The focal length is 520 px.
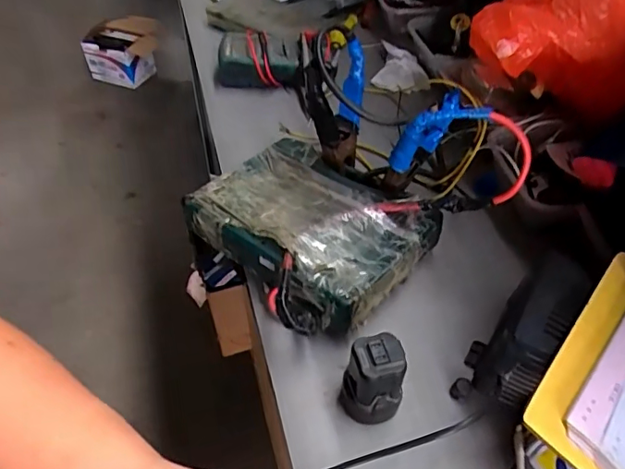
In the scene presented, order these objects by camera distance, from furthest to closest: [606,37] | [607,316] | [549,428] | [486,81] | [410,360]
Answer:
[486,81] → [606,37] → [410,360] → [607,316] → [549,428]

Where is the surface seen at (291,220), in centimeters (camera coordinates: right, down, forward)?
(-2.1, -1.5, 53.3)

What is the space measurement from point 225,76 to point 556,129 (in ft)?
1.55

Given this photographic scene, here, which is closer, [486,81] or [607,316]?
[607,316]

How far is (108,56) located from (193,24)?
184.9 cm

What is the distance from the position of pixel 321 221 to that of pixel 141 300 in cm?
166.5

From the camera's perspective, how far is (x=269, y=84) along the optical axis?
800mm

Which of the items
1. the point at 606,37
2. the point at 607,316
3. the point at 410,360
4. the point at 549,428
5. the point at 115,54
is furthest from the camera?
the point at 115,54

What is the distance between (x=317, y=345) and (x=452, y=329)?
0.13 metres

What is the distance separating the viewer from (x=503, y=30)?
0.57 metres

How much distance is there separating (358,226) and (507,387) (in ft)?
0.66

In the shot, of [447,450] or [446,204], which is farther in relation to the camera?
[446,204]

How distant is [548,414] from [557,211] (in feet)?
0.90

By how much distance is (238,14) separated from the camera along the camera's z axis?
0.86 metres

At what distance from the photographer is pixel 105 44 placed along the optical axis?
2517 mm

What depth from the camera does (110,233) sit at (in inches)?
80.34

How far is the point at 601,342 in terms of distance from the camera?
0.40 metres

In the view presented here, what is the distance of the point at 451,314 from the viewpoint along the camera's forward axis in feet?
1.71

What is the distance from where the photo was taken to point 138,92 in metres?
2.68

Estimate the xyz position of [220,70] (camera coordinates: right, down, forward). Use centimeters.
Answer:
(-13.8, -24.6, 78.0)

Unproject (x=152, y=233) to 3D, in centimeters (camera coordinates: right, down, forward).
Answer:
(-62.3, -0.5, 202.4)

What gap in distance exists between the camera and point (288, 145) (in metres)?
0.64

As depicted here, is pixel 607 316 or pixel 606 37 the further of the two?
pixel 606 37
